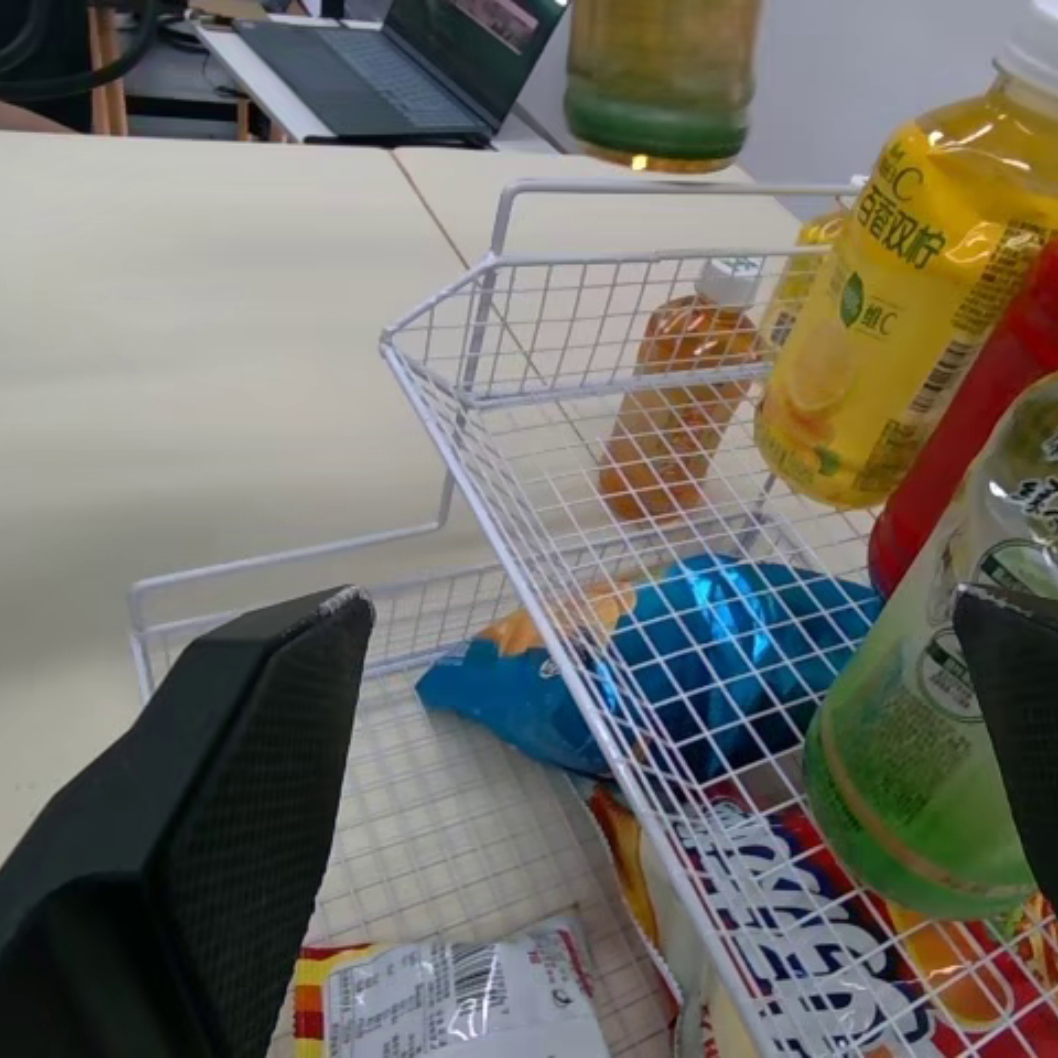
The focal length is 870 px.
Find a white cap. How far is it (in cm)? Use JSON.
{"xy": [726, 281], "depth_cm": 38.8}
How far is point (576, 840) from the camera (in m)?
0.332
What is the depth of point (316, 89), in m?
1.090
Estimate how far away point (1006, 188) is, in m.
0.221
